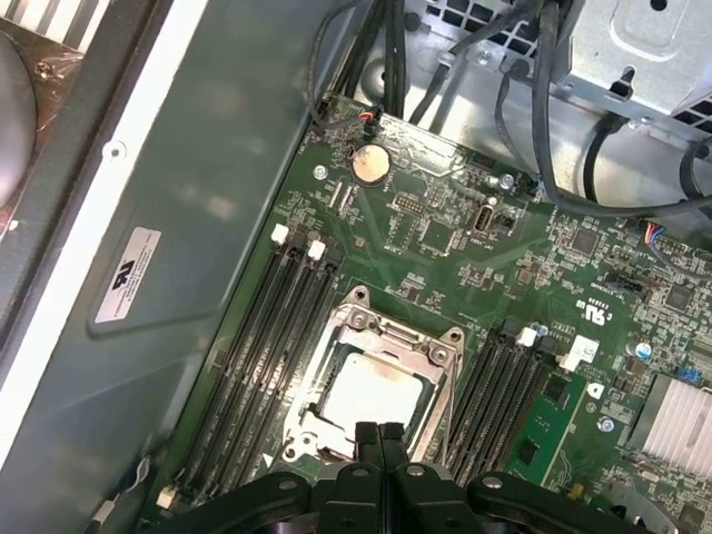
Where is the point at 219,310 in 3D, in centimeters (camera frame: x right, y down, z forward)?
(-7.1, 2.1, 23.5)

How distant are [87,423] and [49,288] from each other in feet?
0.25

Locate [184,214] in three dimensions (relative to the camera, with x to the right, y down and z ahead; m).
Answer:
(-0.057, -0.020, 0.149)

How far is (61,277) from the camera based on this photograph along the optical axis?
9.2 cm

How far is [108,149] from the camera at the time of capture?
92 mm

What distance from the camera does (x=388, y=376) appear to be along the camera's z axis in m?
0.23

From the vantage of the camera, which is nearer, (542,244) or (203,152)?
(203,152)

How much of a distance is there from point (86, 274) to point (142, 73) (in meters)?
0.04

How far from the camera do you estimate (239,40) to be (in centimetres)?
13.3

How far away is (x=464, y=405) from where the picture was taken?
0.763ft

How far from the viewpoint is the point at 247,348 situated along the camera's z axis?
23.9 cm

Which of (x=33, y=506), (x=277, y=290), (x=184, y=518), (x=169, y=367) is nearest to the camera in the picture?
(x=184, y=518)

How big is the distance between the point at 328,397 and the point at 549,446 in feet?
0.36

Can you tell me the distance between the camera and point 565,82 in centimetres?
16.4

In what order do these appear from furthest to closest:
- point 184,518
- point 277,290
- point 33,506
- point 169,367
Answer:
point 277,290 → point 169,367 → point 33,506 → point 184,518

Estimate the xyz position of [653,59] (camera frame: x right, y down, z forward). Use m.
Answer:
(0.107, -0.076, 0.156)

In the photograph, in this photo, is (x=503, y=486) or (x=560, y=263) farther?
(x=560, y=263)

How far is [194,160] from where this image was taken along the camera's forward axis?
0.14 metres

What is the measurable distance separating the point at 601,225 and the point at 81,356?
0.802 feet

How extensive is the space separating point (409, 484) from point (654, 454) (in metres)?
0.19

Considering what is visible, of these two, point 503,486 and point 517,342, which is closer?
point 503,486

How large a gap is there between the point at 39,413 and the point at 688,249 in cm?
29.4

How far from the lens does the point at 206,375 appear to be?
239 mm
